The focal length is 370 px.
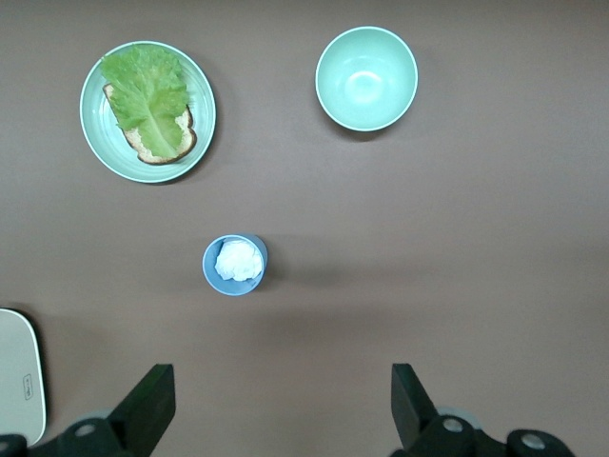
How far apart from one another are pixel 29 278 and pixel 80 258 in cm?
9.3

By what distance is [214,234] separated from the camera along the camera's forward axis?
0.564 m

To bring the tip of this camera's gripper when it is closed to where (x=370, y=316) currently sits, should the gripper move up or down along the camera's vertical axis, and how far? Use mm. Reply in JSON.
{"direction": "down", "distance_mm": 67}

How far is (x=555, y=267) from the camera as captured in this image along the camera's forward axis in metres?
0.549

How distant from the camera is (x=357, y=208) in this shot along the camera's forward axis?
21.71 inches

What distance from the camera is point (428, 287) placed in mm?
560

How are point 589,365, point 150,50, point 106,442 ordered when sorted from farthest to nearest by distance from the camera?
point 589,365 → point 150,50 → point 106,442

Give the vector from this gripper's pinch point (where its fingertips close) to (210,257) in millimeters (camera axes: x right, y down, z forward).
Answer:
(-120, -29, 332)

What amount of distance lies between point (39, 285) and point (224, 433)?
381mm

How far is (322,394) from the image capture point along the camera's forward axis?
58.5cm

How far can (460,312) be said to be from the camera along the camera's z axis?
0.562m

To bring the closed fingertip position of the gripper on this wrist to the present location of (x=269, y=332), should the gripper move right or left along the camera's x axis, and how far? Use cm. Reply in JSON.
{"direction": "left", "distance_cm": 4.9}

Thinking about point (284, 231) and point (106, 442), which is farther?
point (284, 231)

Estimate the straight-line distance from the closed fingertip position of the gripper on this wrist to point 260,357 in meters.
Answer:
0.445

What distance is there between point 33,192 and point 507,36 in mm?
742

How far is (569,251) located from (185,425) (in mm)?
661

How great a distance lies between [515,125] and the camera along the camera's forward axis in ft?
1.738

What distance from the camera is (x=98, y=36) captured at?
538mm

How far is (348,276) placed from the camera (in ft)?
1.847

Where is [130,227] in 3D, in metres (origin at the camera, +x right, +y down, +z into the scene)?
(-0.273, -0.009, 0.568)

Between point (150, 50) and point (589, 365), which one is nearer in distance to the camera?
point (150, 50)

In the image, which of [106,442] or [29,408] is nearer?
[106,442]

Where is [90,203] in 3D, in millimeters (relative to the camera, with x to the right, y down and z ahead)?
(-335, -45, 566)

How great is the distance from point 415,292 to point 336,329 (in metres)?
0.134

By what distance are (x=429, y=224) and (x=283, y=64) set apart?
318 mm

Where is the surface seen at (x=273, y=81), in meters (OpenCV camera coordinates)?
(-0.049, -0.220, 0.536)

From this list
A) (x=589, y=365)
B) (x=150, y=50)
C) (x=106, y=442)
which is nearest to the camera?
(x=106, y=442)
